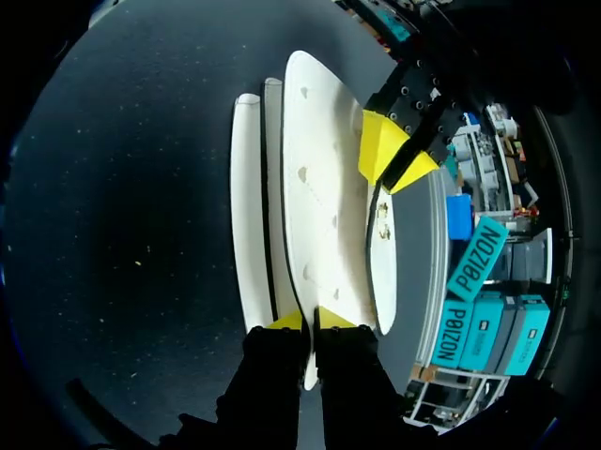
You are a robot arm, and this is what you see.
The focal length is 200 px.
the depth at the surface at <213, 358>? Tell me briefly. About 10.3cm.
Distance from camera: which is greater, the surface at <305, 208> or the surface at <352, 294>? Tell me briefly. The surface at <352, 294>, by depth.
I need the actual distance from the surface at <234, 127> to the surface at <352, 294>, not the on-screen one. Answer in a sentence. I get 14.5cm.
